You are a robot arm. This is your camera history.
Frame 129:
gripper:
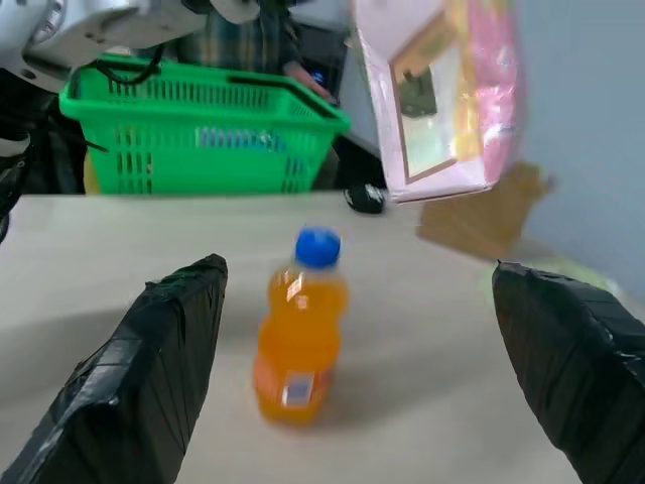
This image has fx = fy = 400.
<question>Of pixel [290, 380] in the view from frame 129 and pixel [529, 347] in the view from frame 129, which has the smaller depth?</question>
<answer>pixel [529, 347] in the view from frame 129</answer>
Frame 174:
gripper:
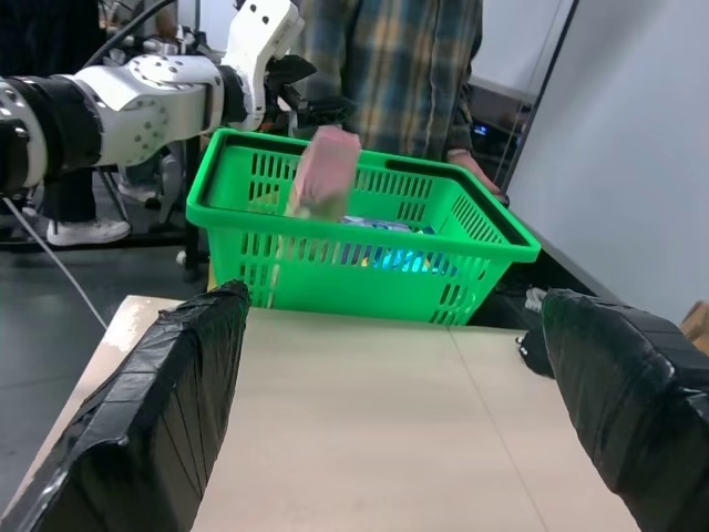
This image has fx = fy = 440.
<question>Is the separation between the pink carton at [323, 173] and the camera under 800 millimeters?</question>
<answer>yes</answer>
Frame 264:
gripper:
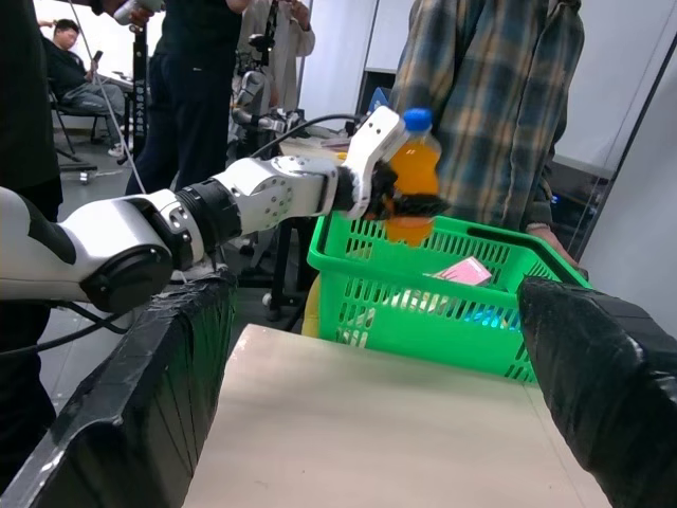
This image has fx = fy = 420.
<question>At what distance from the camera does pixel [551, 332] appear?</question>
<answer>85 millimeters</answer>
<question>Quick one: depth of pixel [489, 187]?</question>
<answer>856 millimeters</answer>
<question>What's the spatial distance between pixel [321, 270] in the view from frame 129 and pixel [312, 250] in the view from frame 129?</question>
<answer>16 millimeters</answer>
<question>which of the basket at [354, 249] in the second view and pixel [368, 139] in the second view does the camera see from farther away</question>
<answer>pixel [368, 139] in the second view</answer>
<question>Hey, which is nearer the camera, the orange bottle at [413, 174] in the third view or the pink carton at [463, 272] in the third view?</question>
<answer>the orange bottle</answer>
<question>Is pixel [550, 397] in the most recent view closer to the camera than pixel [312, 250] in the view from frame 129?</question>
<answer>yes</answer>
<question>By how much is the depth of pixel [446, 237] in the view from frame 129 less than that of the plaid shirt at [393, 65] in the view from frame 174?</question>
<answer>203 millimeters</answer>
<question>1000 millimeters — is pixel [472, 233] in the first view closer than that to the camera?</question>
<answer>yes</answer>
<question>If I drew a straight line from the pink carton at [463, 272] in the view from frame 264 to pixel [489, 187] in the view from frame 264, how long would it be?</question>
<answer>240 millimeters</answer>
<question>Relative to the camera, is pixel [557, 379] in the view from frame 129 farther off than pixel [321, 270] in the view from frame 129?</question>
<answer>no</answer>
